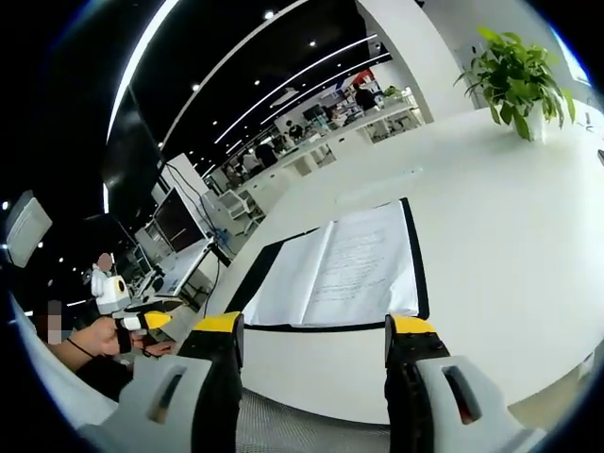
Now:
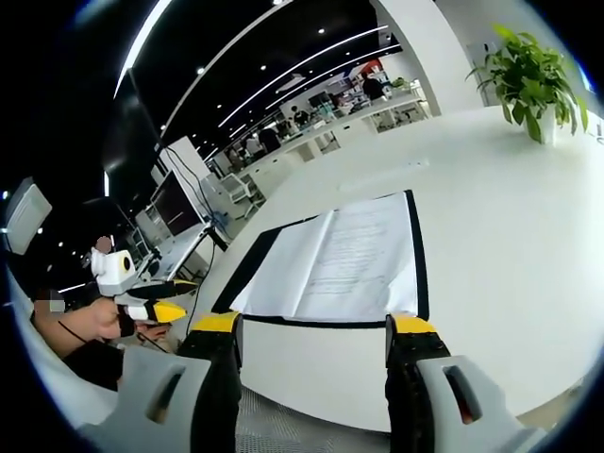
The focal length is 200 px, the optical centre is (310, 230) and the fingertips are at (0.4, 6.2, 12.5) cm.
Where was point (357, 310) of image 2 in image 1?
[361, 314]
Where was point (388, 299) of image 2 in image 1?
[390, 300]
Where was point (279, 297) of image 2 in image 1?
[286, 307]
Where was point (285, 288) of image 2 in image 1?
[291, 297]
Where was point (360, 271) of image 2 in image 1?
[362, 277]
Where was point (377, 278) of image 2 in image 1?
[378, 283]
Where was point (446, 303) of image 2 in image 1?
[445, 304]
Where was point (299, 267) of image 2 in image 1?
[304, 277]
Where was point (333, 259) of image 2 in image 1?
[336, 267]
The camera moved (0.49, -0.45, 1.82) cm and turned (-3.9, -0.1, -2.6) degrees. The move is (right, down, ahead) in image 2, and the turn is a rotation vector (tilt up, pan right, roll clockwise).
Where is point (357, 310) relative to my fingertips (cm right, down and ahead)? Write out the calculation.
Match in image 1: (361, 314)
Lens distortion: too large to triangulate
Depth ≈ 24.5 cm
Right of the camera ≈ 6.2 cm
Down from the camera ≈ 10.7 cm
Offset = (right, down, depth) - fingertips = (6.2, 10.7, 24.5) - (0.4, 6.2, 12.5) = (5.8, 4.5, 12.0) cm
Between the fingers? no
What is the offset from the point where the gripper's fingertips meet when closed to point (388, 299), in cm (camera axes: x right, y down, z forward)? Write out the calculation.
Match in image 1: (390, 300)
Lens distortion: too large to triangulate
Depth ≈ 23.3 cm
Right of the camera ≈ 10.1 cm
Down from the camera ≈ 8.8 cm
Offset = (right, down, depth) - fingertips = (10.1, 8.8, 23.3) - (0.4, 6.2, 12.5) = (9.7, 2.6, 10.8) cm
Between the fingers? no
